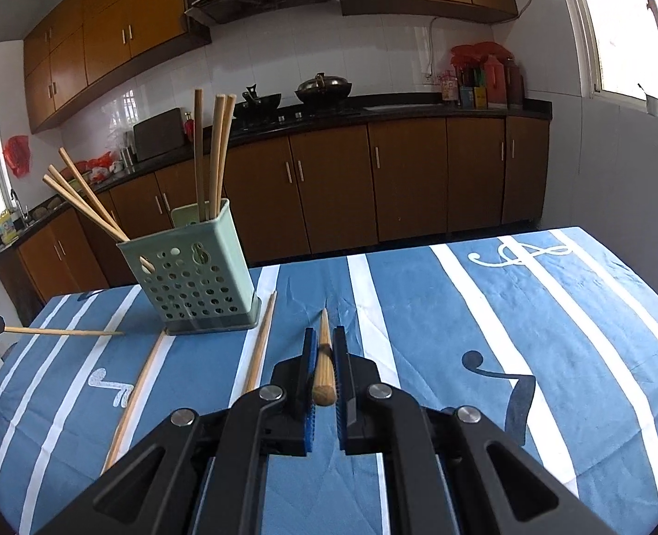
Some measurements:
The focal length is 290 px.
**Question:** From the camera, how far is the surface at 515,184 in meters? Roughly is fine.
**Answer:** 1.4

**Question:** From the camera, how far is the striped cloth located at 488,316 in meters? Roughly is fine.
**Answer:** 0.3

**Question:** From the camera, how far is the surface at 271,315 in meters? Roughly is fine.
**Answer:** 0.3

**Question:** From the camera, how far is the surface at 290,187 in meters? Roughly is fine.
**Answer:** 1.4

